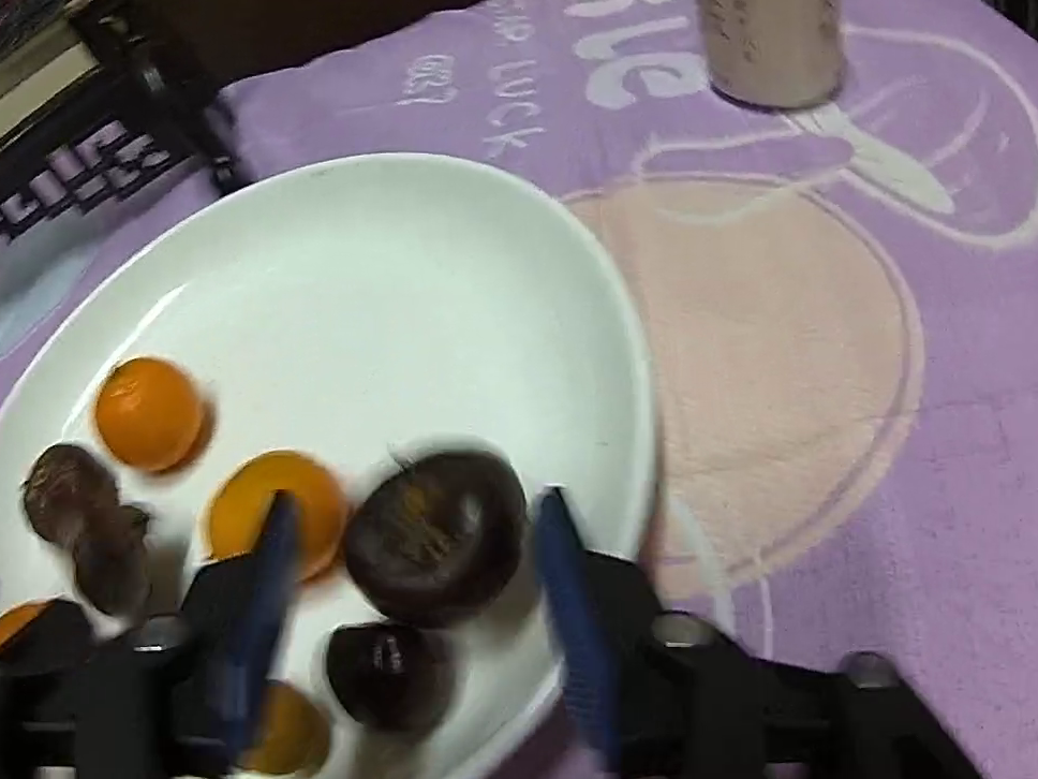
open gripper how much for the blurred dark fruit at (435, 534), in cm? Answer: 4.4
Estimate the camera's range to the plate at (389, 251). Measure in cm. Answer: 24.4
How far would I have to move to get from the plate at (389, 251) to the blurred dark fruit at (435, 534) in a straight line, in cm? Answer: 12.8
